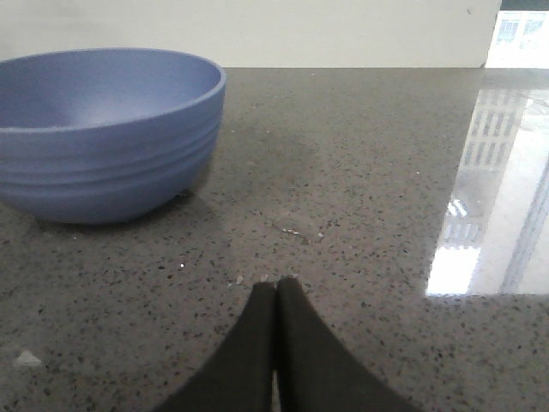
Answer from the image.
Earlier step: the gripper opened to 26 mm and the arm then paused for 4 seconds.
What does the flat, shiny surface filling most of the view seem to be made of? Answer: It seems to be made of polished stone, such as granite.
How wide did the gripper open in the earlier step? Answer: 26 mm
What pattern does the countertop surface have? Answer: It is speckled with small light and dark flecks.
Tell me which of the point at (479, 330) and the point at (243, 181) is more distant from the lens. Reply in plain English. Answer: The point at (243, 181), by depth.
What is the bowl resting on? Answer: The speckled countertop
